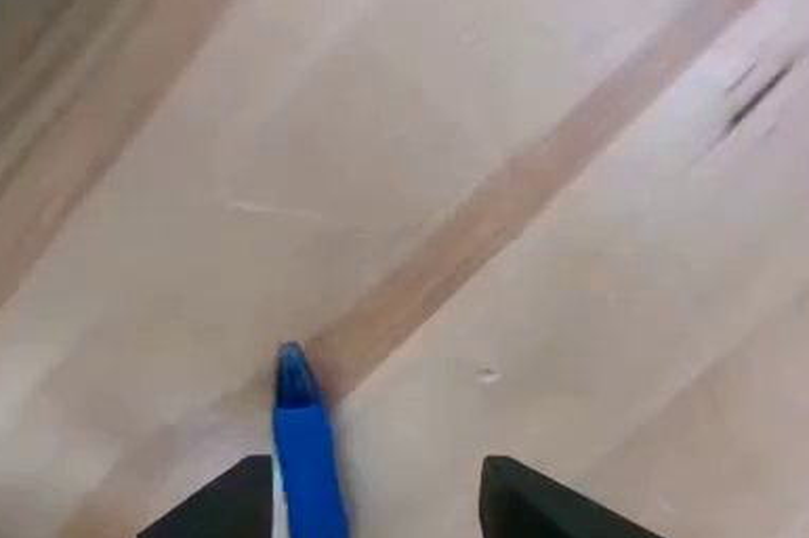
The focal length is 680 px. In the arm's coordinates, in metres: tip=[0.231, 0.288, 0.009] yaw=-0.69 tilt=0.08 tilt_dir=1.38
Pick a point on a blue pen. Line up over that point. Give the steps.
Blue pen: at (320, 522)
Going straight down, the gripper lands at: (384, 446)
Error right in the picture ≈ -0.012 m
Error up in the picture ≈ -0.012 m
Picture right, in the arm's axes = (cos(yaw), sin(yaw)) = (cos(-0.69), sin(-0.69)) = (0.771, -0.637)
Picture up, in the arm's axes = (-sin(yaw), cos(yaw)) = (0.637, 0.771)
Move = error right × picture right + error up × picture up = -0.012 × (0.771, -0.637) + (-0.012) × (0.637, 0.771) = (-0.017, -0.002) m
Goal = tip + move = (0.231, 0.288) + (-0.017, -0.002) = (0.214, 0.286) m
Length of the move = √((-0.017)² + (-0.002)²) = 0.017 m
Lined up before the move (within 0.02 m)? 0.017 < 0.02, so yes
